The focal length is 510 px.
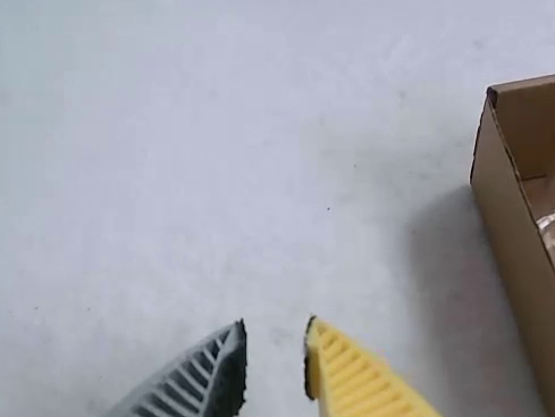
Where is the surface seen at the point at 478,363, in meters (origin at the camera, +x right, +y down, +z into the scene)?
(0.076, 0.058, 0.191)

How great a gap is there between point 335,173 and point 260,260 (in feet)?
0.191

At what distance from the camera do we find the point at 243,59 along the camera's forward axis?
312 mm

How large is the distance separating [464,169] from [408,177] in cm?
2.6

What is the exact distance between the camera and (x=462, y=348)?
0.194m

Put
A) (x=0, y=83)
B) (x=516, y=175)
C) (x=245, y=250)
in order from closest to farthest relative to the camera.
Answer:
(x=516, y=175), (x=245, y=250), (x=0, y=83)

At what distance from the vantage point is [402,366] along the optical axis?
19.6cm

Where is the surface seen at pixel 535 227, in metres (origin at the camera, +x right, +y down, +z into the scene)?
(0.080, 0.006, 0.158)

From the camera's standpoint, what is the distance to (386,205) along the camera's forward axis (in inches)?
9.29

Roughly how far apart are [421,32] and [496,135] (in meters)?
0.135

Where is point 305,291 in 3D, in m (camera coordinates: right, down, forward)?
(0.012, 0.036, 0.219)

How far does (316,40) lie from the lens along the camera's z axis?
0.311 m

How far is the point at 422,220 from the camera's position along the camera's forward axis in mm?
228

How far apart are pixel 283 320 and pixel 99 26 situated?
0.837 feet

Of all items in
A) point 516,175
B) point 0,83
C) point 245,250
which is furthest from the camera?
point 0,83

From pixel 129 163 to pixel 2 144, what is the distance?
85 millimetres

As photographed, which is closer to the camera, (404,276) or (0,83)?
(404,276)

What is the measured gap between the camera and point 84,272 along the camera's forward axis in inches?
9.50

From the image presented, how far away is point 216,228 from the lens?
24.5cm

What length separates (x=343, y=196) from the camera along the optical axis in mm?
243

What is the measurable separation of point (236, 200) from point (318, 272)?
0.057 metres

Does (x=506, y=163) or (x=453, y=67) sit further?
(x=453, y=67)

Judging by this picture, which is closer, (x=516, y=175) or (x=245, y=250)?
(x=516, y=175)
